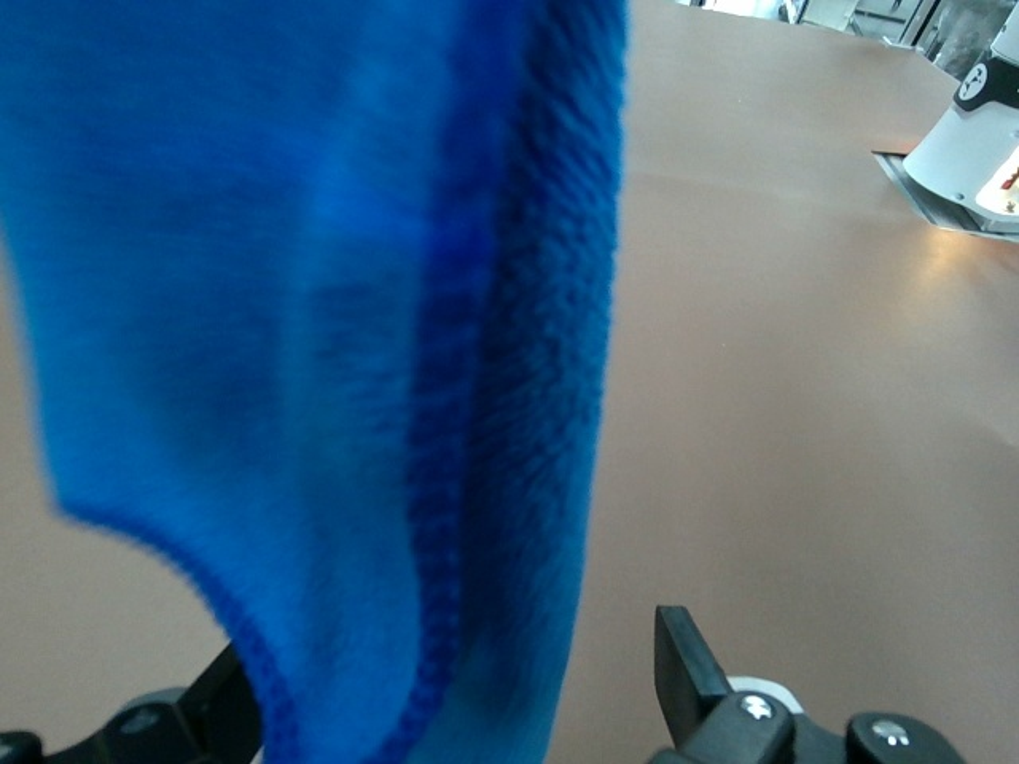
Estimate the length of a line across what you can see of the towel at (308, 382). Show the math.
Actual span ≈ 13.6 cm
Opposite edges: (37, 382), (604, 382)
Apparent span = 604 - 37 = 567 px
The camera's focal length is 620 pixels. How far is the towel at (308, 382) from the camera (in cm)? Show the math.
Depth = focal length * actual span / apparent span = 620 * 13.6 / 567 = 14.9 cm
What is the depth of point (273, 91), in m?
0.131
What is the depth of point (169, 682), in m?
0.278
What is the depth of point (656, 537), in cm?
36.3
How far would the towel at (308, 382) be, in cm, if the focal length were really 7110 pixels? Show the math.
Depth = focal length * actual span / apparent span = 7110 * 13.6 / 567 = 170.5 cm
